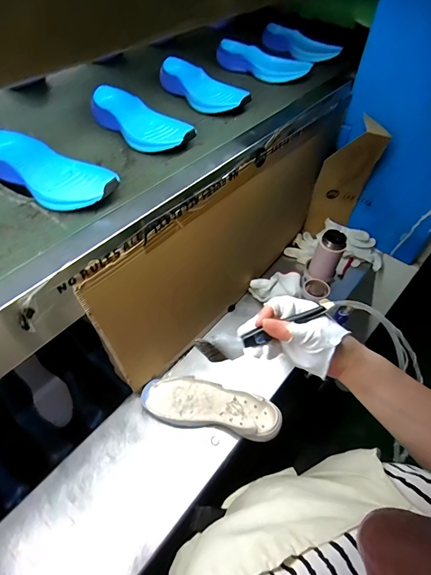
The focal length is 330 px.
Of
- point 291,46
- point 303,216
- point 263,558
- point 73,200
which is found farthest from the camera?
point 303,216

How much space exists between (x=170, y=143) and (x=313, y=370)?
40.2 centimetres

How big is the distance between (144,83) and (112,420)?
73.0 centimetres

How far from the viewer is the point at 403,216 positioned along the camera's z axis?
92.2 centimetres

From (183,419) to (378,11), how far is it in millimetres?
905

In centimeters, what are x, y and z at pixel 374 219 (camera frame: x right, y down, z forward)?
(47.0, -20.1, 98.4)

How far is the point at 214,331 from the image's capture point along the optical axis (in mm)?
865

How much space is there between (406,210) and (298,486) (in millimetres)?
827

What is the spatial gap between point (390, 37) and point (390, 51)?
2.7 centimetres

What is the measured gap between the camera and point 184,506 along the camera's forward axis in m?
0.618

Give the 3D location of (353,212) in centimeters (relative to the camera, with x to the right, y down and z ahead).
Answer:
(41.6, -22.8, 100.7)

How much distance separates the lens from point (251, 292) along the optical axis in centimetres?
89.0

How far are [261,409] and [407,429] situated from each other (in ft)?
1.149

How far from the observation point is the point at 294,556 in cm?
24.5

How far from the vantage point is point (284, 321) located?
1.215 feet

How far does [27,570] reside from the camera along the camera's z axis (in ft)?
1.803

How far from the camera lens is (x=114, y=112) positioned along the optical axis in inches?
22.81

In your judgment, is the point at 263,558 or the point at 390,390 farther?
the point at 390,390

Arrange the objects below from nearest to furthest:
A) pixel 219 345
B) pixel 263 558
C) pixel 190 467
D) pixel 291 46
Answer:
pixel 263 558 → pixel 219 345 → pixel 190 467 → pixel 291 46

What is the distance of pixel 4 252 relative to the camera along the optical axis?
410mm

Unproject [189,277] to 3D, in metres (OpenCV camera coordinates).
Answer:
(-0.071, -0.028, 0.898)

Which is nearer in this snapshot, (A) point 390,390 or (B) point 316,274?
(A) point 390,390
